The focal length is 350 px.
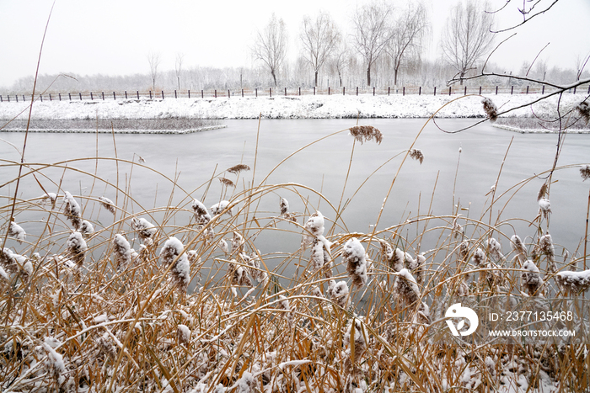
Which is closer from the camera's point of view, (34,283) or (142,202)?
(34,283)

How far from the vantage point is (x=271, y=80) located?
4588 cm

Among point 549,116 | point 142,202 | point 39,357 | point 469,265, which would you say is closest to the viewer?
point 39,357

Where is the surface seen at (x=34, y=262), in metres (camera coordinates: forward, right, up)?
(1.39, -1.03, -0.26)

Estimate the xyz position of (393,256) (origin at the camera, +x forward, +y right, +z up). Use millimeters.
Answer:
(1025, 287, -175)

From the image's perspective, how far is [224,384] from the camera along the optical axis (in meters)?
1.31

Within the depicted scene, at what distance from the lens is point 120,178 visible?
226 inches

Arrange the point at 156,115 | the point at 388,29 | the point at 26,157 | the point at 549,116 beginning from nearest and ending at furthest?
1. the point at 26,157
2. the point at 549,116
3. the point at 156,115
4. the point at 388,29

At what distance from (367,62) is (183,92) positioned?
61.4 feet

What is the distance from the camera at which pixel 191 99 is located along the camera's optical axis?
84.2ft

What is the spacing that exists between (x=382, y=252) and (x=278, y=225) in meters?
2.43

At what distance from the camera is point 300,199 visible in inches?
179

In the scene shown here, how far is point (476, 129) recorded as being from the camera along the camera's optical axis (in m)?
13.0

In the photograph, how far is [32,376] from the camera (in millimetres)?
1242

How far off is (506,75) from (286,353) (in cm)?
124

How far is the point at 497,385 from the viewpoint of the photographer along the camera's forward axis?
1253 millimetres

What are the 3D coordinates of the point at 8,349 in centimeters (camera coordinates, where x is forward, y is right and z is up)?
(131, -107, -57)

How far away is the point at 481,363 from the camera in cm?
121

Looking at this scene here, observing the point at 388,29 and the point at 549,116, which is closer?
the point at 549,116

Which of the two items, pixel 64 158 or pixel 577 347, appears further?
pixel 64 158

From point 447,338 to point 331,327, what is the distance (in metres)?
0.49

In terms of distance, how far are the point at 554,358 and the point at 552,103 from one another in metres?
23.2

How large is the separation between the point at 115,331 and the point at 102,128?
555 inches
